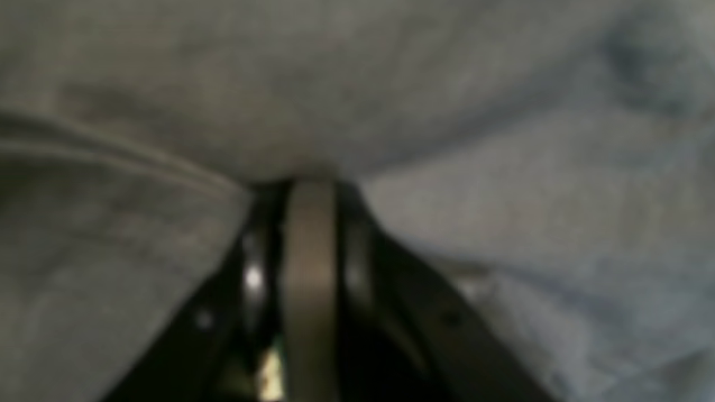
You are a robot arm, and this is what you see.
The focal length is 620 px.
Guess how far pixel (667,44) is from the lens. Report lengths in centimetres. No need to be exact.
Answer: 13 centimetres
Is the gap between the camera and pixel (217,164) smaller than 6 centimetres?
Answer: no
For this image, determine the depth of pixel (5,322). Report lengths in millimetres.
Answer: 107 millimetres
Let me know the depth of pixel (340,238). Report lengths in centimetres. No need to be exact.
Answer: 10 centimetres
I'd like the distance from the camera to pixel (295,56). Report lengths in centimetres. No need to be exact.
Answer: 11 centimetres
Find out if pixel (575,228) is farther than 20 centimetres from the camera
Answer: no
